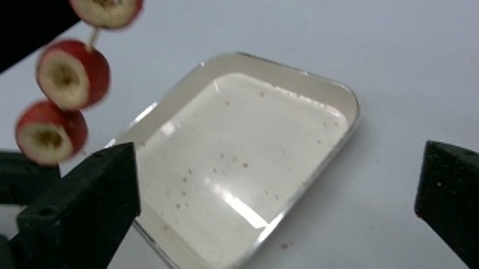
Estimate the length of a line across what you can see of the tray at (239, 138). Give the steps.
Actual size ≈ 15.1 cm
Edge pixels: (144, 235), (306, 73)
Size in the image = √((306 − 144)² + (235 − 73)²) = 229 px
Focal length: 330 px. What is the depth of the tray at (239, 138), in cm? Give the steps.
Distance from the camera = focal length × actual size ÷ size in the image = 330 × 15.1 ÷ 229 = 21.8 cm
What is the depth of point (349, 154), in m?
0.20
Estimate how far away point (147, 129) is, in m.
0.27
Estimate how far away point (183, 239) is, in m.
0.20
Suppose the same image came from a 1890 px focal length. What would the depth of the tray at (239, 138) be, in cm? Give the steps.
Distance from the camera = focal length × actual size ÷ size in the image = 1890 × 15.1 ÷ 229 = 124.6 cm
